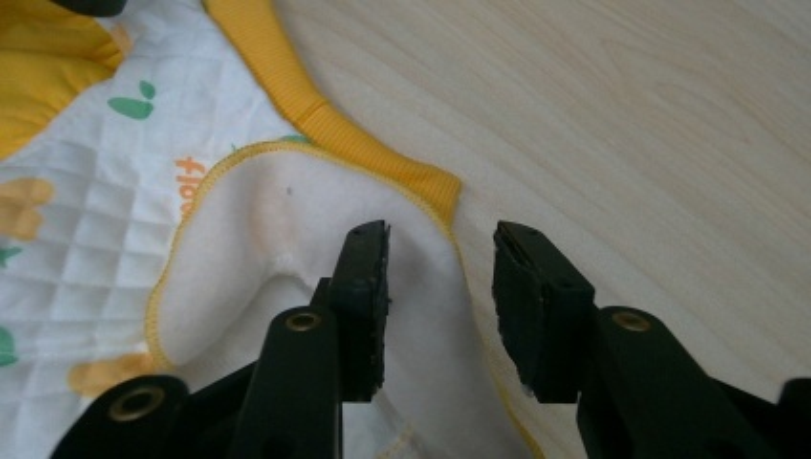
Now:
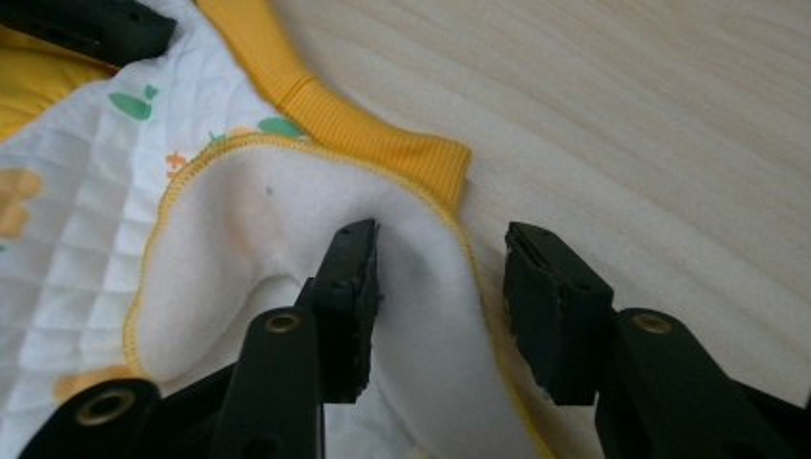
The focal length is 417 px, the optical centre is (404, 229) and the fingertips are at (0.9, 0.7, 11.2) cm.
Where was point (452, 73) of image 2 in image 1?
[433, 108]
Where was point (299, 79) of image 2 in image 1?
[314, 102]
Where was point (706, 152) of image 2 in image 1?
[639, 196]
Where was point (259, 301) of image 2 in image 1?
[266, 298]
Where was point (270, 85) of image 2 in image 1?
[287, 104]
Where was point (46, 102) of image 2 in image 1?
[51, 111]
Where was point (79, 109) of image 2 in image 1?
[83, 118]
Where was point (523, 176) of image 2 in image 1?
[489, 206]
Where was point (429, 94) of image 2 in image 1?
[413, 125]
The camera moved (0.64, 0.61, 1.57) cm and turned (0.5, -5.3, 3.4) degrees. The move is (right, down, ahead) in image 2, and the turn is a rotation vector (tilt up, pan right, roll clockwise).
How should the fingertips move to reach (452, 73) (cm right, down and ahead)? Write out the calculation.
Same point in image 1: (433, 108)
Lens distortion: small
With the camera's turn undone = (433, 108) rotated by (-0.5, 5.3, -3.4) degrees = (465, 108)
Parallax in y = 108 - 73 = 35 px
Pixels from centre = 108 - 229 = -121 px
Depth = (focal length · move down - pixels from centre · move ahead) / parallax = (417 · 0.61 - (-121) · 1.57) / 35 = (254.37 - (-189.97)) / 35 = 444.34 / 35 = 12.7 cm
Right of the camera = (x - centre x) · depth / focal length = (452 - 404) · 12.7 / 417 = 1.5 cm
Down from the camera = (y - centre y) · depth / focal length = (73 - 229) · 12.7 / 417 = -4.8 cm
Offset = (right, down, depth) - fingertips = (1.5, -4.8, 12.7) - (0.9, 0.7, 11.2) = (0.6, -5.5, 1.5) cm
Between the fingers? no
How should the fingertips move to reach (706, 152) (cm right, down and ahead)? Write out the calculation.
Same point in image 1: (639, 196)
Lens distortion: small
With the camera's turn undone = (639, 196) rotated by (-0.5, 5.3, -3.4) degrees = (690, 182)
Parallax in y = 182 - 152 = 30 px
Pixels from centre = 182 - 229 = -47 px
Depth = (focal length · move down - pixels from centre · move ahead) / parallax = (417 · 0.61 - (-47) · 1.57) / 30 = (254.37 - (-73.79)) / 30 = 328.16 / 30 = 10.9 cm
Right of the camera = (x - centre x) · depth / focal length = (706 - 404) · 10.9 / 417 = 7.9 cm
Down from the camera = (y - centre y) · depth / focal length = (152 - 229) · 10.9 / 417 = -2.0 cm
Offset = (right, down, depth) - fingertips = (7.9, -2.0, 10.9) - (0.9, 0.7, 11.2) = (7.0, -2.7, -0.3) cm
Between the fingers? no
